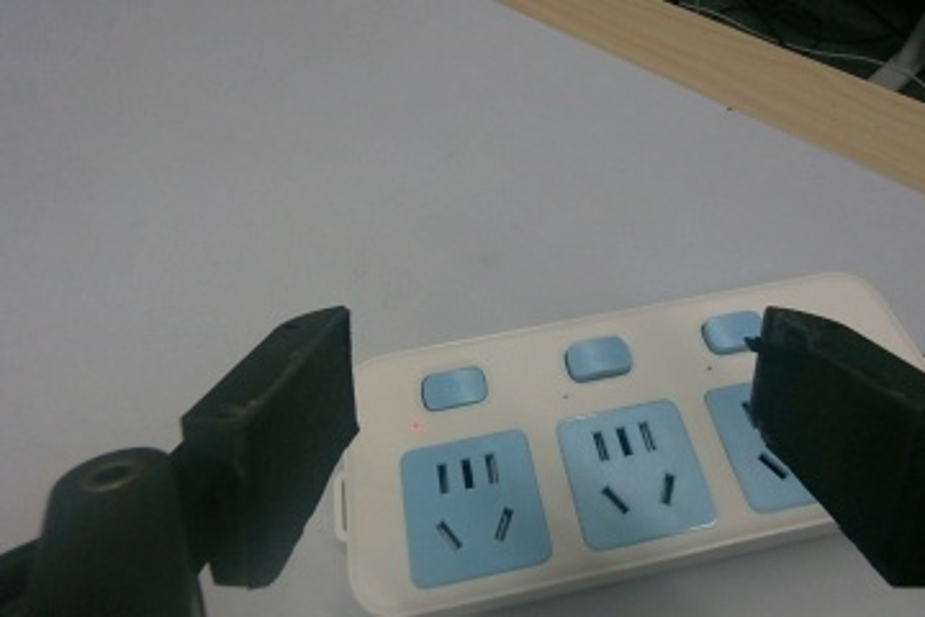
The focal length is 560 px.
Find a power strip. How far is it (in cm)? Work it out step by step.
Pixel: (561, 469)
Endpoints: (608, 314), (655, 569)
Span in the image = √((655 - 608)² + (569 - 314)²) = 259 px
Physical span ≈ 7.1 cm
Distance = focal length · physical span / span in the image = 560 · 7.1 / 259 = 15.4 cm
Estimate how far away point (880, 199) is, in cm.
23.3
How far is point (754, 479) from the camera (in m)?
0.141
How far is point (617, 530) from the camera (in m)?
0.135
